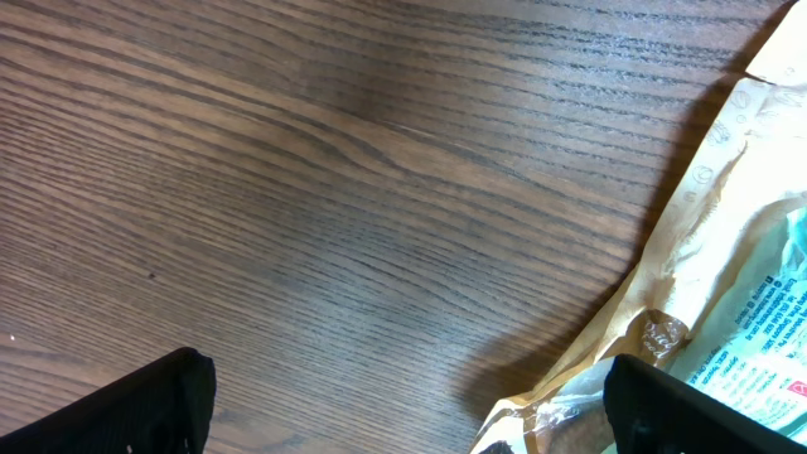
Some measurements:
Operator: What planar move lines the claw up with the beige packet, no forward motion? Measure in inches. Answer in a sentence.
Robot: The alignment correction needed for the beige packet in the end effector's frame is 4.2 in right and 1.1 in up.
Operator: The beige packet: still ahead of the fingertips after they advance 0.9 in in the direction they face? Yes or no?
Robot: yes
